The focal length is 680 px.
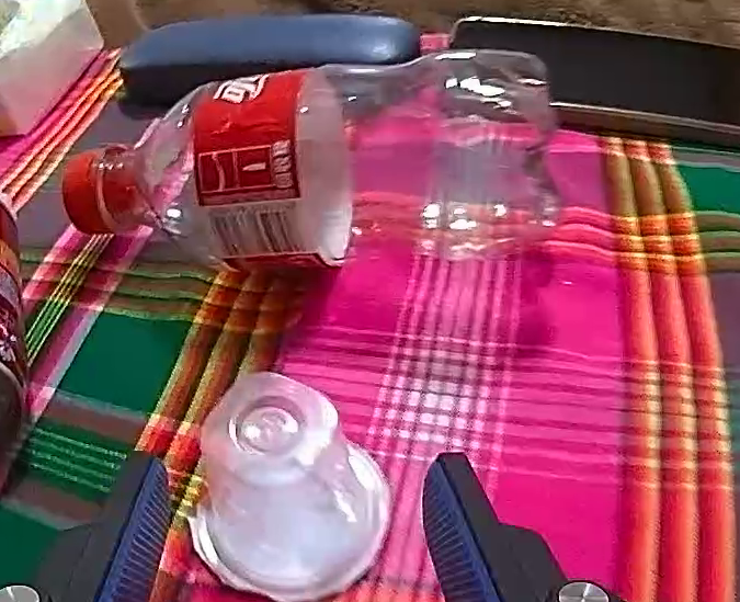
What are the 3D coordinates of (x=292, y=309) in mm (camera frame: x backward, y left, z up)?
(-201, 23, -3)

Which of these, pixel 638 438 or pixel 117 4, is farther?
pixel 117 4

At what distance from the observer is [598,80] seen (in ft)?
0.872

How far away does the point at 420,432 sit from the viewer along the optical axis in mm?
168

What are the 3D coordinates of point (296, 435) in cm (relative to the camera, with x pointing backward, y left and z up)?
(-12.2, 1.3, -2.5)

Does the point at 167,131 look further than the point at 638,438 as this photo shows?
Yes

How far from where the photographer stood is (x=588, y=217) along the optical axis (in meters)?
0.218

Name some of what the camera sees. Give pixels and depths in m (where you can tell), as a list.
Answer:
- black phone [635, 78]: 0.265 m
- clear crumpled plastic cup [289, 511]

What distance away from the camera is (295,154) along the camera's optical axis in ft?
0.559

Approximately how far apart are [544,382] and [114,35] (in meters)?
0.449

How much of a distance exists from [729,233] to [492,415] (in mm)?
112

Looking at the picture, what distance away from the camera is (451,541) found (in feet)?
0.336

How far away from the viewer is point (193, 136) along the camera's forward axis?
0.178m

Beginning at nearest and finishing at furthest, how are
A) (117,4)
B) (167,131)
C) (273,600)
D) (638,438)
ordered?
(273,600) → (638,438) → (167,131) → (117,4)

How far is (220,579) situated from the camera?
0.143m

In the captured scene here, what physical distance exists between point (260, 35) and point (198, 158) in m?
0.138

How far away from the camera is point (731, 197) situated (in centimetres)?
22.0

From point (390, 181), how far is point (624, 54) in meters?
0.172
